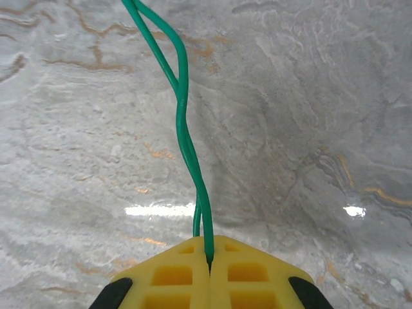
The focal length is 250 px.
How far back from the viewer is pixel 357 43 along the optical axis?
87 mm

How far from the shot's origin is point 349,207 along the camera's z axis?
3.93 inches

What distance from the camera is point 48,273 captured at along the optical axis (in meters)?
0.153

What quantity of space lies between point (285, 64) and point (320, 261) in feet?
0.274

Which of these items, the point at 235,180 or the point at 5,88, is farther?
the point at 5,88

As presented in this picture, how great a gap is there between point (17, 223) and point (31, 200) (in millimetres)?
22

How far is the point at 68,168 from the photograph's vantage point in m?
0.132

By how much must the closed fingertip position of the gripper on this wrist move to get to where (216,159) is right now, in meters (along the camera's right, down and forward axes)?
(0.003, -0.033, 0.017)

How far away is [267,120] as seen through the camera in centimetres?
10.1

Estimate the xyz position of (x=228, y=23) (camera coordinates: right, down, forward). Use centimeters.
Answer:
(0.8, -5.1, 9.7)

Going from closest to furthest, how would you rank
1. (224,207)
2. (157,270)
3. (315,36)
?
(157,270), (315,36), (224,207)

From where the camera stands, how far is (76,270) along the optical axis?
5.77 inches

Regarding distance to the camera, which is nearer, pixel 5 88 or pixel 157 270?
pixel 157 270

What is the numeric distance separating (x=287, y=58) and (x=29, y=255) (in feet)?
0.597

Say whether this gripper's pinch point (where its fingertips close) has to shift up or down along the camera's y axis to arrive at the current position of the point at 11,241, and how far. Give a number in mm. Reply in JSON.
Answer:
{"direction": "down", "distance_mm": 19}

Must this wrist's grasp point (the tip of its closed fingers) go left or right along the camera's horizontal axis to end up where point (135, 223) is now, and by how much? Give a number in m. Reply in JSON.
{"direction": "left", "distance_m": 0.038}

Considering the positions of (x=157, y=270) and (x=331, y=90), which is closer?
(x=157, y=270)

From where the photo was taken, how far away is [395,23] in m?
0.084

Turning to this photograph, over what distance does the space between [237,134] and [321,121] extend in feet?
0.106

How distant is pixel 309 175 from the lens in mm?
101

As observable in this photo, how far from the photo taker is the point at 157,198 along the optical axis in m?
0.122

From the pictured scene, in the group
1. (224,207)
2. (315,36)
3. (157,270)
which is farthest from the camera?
(224,207)

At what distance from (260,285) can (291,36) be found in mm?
84

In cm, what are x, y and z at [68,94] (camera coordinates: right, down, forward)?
(-6.8, -3.0, 12.2)

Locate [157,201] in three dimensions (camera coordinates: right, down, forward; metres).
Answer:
(-0.024, 0.023, 0.122)

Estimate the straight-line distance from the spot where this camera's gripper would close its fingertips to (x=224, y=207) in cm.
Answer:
2.4
